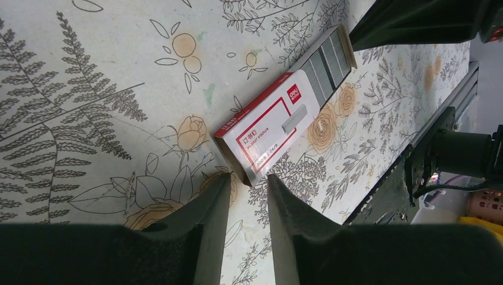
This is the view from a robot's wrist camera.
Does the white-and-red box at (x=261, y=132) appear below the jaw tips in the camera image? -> no
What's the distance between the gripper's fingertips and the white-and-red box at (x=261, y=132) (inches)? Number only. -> 1.1
